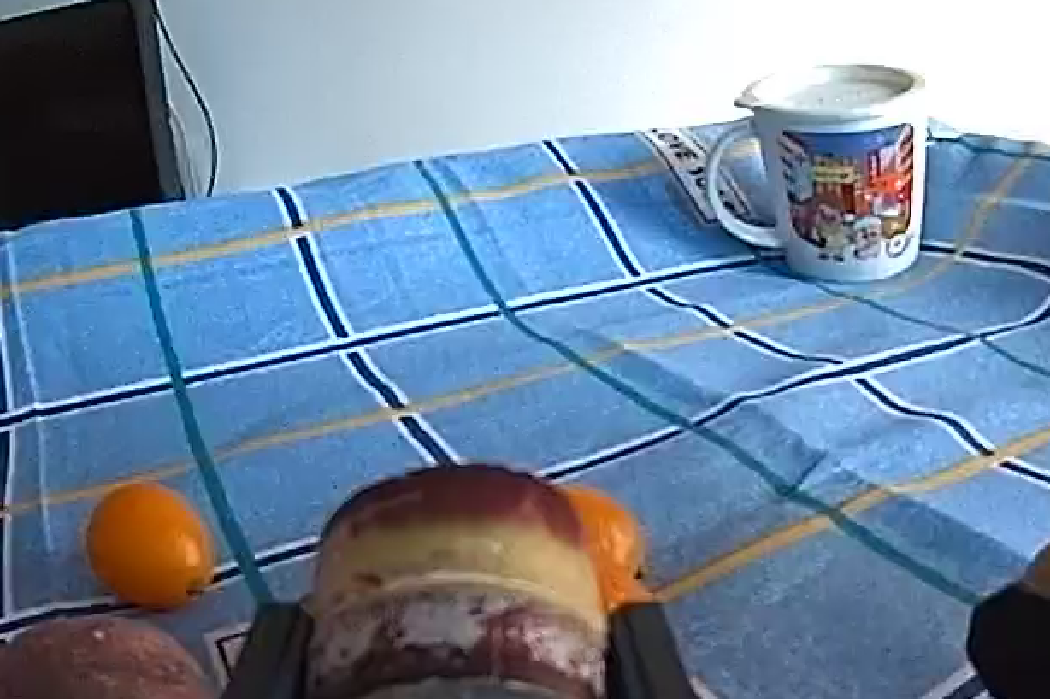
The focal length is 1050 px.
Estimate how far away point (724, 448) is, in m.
0.336
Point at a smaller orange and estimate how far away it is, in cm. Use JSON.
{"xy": [149, 552], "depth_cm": 27.8}
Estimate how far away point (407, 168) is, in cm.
55.9
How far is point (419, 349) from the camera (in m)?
0.462
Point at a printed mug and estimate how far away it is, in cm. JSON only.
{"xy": [843, 127], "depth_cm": 46.6}
